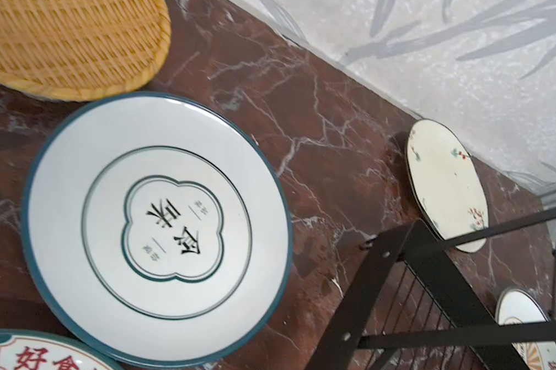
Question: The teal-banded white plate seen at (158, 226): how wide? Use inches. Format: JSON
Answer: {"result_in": 7.8}

